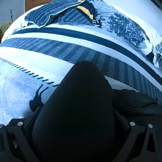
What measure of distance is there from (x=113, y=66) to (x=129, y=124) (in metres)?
0.177

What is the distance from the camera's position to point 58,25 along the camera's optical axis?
0.387m

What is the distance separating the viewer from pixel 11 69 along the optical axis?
141 millimetres

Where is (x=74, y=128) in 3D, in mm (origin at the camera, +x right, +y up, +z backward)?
(-5, -40, -56)

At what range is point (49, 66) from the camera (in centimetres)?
16.9

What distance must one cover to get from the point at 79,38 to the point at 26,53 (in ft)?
0.691

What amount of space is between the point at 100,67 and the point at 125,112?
0.131 meters

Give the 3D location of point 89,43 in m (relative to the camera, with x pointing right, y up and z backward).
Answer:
(0.034, 0.146, -0.272)

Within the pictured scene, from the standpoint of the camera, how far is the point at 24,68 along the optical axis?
0.151 meters

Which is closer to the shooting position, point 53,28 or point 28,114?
point 28,114

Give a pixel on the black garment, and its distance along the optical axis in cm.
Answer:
(81, 99), 7.9 cm

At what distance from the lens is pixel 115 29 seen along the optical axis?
0.450 metres

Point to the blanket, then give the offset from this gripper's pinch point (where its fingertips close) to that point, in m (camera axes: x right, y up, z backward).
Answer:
(12, 87), offset (-0.138, 0.031, 0.009)

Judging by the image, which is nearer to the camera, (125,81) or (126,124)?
(126,124)

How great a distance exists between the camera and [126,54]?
29.4 cm

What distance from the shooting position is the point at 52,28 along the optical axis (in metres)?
0.339

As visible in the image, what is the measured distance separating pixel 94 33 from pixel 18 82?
42.5 cm

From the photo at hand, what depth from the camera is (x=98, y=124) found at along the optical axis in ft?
0.206

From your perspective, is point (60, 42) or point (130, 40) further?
point (130, 40)
